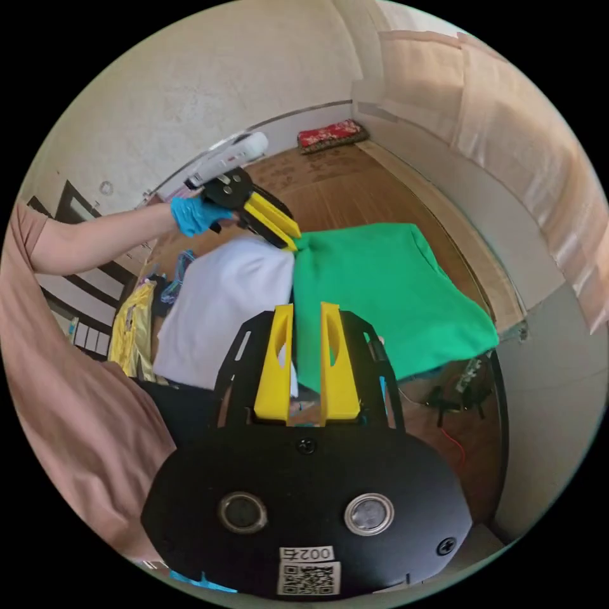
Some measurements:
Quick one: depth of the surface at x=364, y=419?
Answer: 2.2 inches
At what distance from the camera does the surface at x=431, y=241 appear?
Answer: 21.7 inches
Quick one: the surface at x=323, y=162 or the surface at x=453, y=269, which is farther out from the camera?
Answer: The surface at x=323, y=162
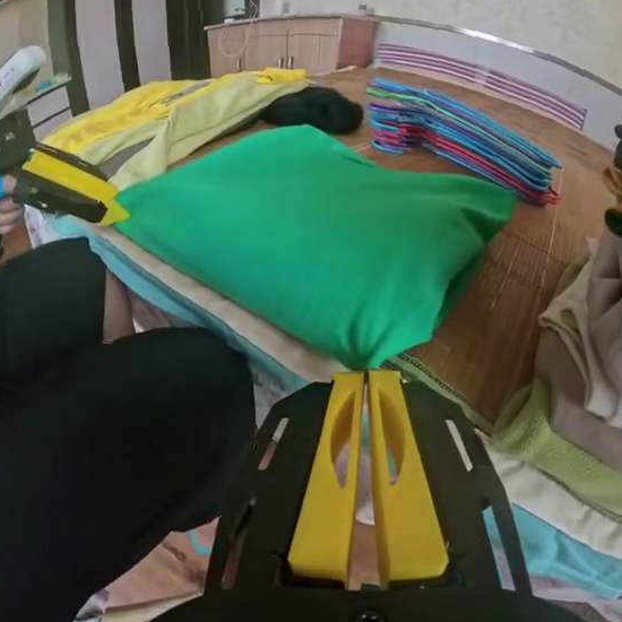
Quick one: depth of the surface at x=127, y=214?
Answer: 15.4 inches
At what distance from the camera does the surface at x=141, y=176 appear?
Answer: 19.4 inches
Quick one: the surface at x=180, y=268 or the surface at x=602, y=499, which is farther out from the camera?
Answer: The surface at x=180, y=268
